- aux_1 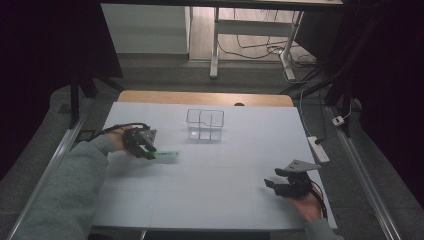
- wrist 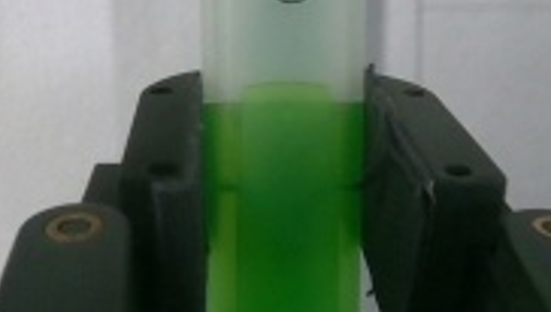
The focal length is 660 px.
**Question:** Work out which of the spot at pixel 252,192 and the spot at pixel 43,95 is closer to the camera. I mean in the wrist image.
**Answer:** The spot at pixel 252,192.

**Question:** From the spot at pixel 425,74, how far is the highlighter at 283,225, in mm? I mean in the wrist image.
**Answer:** 49 mm.

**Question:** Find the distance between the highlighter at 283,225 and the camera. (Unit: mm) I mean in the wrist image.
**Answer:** 96 mm.

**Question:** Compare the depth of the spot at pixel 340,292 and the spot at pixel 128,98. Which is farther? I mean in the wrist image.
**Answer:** The spot at pixel 128,98.

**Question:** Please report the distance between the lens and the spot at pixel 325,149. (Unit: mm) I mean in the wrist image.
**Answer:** 97 mm.

